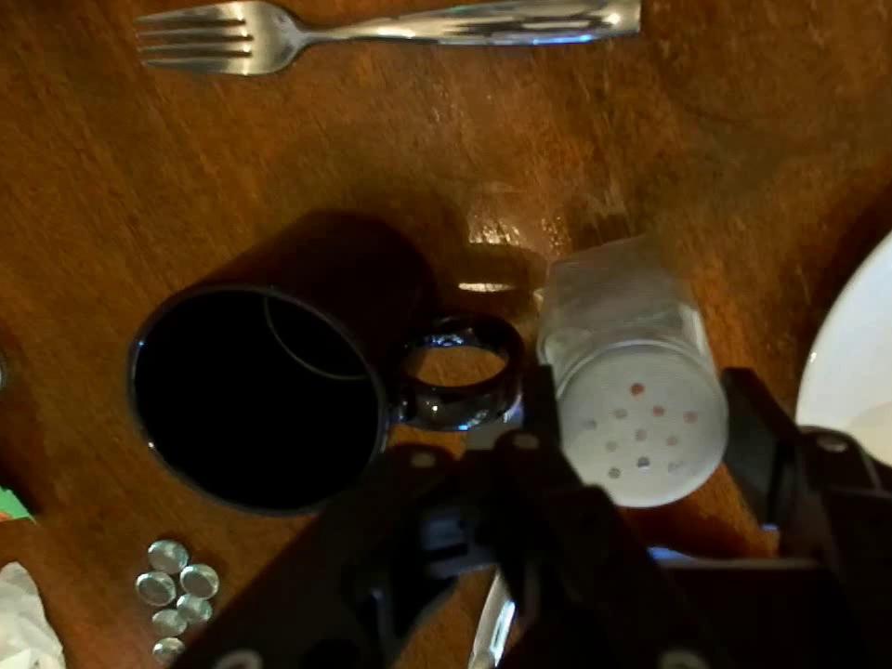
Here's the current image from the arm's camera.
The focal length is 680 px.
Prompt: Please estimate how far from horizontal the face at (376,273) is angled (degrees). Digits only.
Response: 89

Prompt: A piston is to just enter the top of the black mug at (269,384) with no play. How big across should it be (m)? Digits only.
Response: 0.075

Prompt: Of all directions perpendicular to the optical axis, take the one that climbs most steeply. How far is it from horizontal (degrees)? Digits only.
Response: 24

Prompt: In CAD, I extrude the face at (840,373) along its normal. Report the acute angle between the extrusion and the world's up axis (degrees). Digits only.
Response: 31

